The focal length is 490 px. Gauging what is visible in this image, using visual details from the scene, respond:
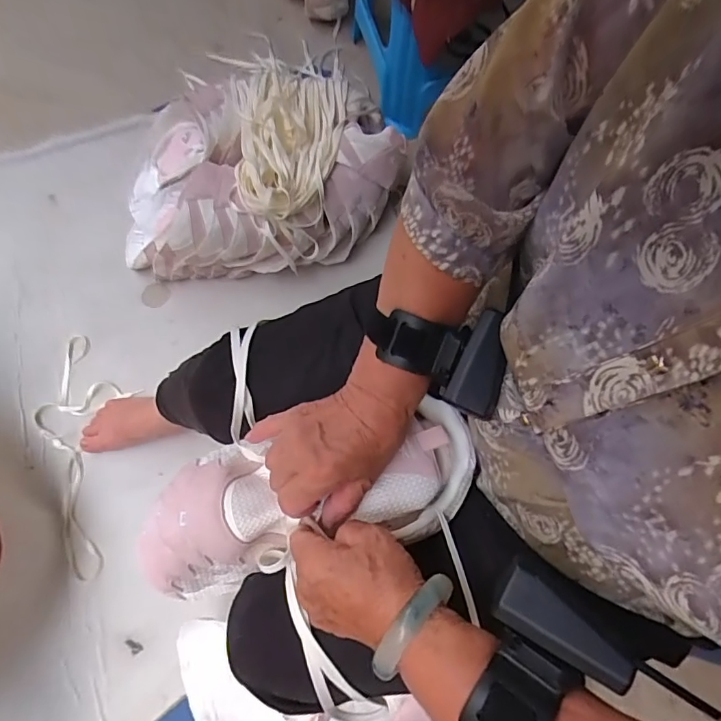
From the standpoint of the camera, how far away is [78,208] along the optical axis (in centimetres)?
87.0

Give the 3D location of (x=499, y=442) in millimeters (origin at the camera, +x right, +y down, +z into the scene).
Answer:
(98, 58, 345)

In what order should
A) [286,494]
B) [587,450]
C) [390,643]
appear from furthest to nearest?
[286,494], [390,643], [587,450]

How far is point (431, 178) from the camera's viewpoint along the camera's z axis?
0.274m

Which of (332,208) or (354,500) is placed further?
(332,208)

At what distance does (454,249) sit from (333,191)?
511mm

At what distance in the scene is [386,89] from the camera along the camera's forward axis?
857 millimetres

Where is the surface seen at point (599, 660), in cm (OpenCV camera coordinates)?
(11.7, 14.6, 23.8)

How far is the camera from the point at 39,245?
860mm

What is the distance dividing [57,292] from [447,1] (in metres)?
0.765

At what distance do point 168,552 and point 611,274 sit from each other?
365mm

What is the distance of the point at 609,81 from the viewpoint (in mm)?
225

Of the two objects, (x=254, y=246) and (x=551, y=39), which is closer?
(x=551, y=39)

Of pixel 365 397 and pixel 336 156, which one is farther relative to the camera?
pixel 336 156

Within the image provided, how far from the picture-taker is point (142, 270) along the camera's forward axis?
0.872 m

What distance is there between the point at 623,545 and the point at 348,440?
16.7cm

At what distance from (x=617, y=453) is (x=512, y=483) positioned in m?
0.122

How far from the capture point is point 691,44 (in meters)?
0.186

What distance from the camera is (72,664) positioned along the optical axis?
2.268ft

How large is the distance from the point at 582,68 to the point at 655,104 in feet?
0.154

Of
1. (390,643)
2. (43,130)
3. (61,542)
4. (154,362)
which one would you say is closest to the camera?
(390,643)

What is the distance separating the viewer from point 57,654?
0.689 m

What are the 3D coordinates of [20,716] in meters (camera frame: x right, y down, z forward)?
(-0.447, 0.468, 0.642)
